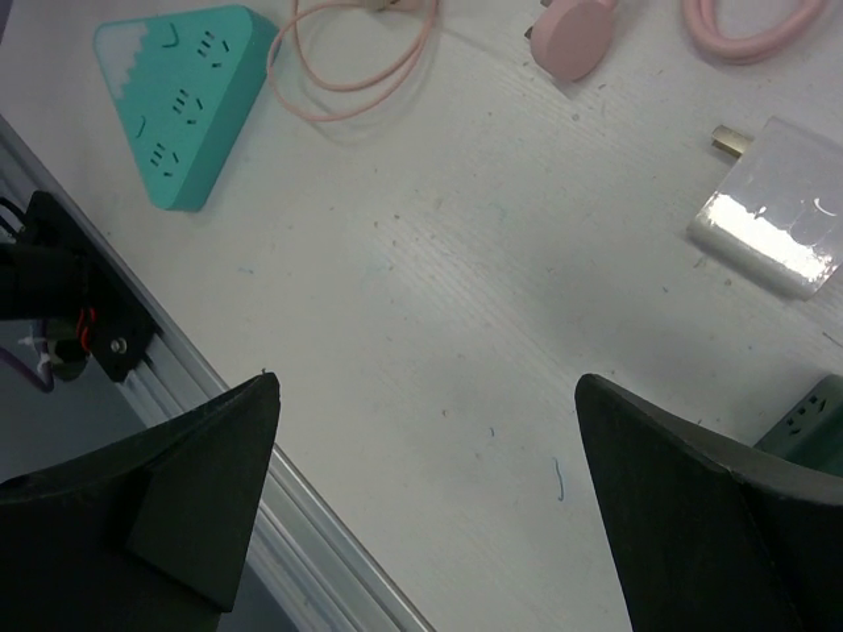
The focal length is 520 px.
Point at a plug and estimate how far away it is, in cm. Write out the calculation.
Pixel: (771, 220)
Opposite edges: (756, 279), (796, 126)
Apparent size = sqrt((796 - 756)**2 + (279 - 126)**2) = 158 px
Real size ~ 6.2 cm
Depth = focal length * real size / apparent size = 520 * 6.2 / 158 = 20.4 cm
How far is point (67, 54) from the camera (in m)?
0.462
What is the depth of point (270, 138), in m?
0.360
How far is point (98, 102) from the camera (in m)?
0.446
